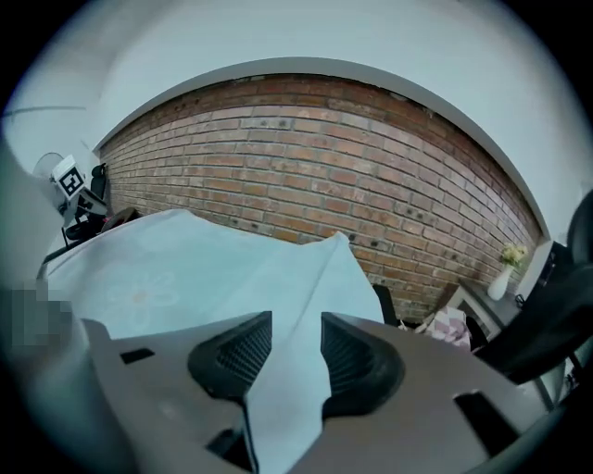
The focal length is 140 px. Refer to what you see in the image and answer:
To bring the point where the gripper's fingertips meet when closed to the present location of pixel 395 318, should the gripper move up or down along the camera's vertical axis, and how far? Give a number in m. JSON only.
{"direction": "down", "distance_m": 0.191}

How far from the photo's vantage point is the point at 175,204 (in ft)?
2.287

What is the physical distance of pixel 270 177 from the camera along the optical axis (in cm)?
55.5

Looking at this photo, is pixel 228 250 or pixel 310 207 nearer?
pixel 228 250

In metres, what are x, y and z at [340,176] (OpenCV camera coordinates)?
(0.175, -0.261, 0.505)

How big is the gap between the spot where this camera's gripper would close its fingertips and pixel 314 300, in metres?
0.174

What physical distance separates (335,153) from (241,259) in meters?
0.508

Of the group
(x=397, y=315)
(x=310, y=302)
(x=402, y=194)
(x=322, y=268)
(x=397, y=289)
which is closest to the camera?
(x=310, y=302)

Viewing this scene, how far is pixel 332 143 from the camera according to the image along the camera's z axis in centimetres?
46.6

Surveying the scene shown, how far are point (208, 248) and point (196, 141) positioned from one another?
2.042 ft

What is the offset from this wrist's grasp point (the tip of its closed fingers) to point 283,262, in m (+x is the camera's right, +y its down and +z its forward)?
(-0.025, 0.000, 0.267)

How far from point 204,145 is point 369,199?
0.817 meters

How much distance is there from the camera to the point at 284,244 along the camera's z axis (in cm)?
47.6

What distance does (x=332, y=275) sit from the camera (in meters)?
0.342

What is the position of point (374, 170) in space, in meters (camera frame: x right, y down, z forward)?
(0.309, -0.282, 0.471)

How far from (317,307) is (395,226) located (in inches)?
20.31

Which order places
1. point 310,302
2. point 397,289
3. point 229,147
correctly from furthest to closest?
1. point 397,289
2. point 229,147
3. point 310,302

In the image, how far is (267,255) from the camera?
0.394 meters

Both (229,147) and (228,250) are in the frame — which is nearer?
(228,250)

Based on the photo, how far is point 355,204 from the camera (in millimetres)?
532

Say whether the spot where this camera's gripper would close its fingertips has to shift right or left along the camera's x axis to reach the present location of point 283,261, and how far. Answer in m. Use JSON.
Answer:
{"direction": "left", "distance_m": 0.027}

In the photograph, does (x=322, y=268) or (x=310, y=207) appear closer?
(x=322, y=268)

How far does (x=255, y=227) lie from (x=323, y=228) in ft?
1.045

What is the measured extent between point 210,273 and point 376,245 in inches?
24.63

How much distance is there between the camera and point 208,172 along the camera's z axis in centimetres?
59.2

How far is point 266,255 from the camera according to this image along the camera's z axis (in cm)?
39.6

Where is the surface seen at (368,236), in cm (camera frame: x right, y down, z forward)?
(31.4, -2.7, 56.7)
